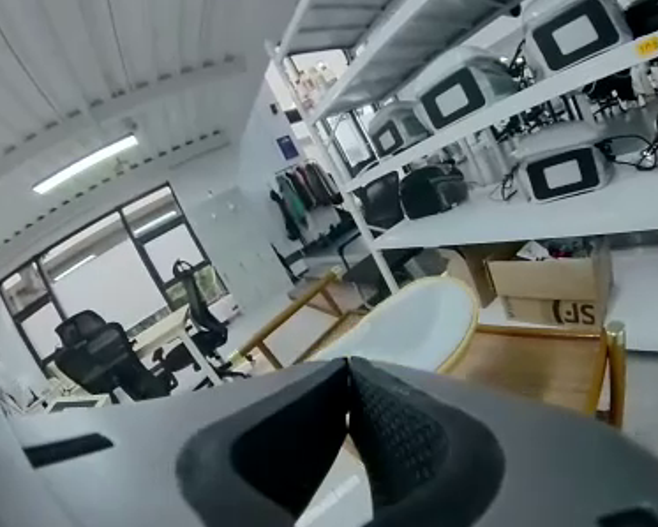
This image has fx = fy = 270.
Operator: Could you estimate how far point column 228, row 305 is from the camera, in cm? Roughly is fine. Format: JSON
Robot: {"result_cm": 423}
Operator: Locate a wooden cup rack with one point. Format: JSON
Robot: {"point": null}
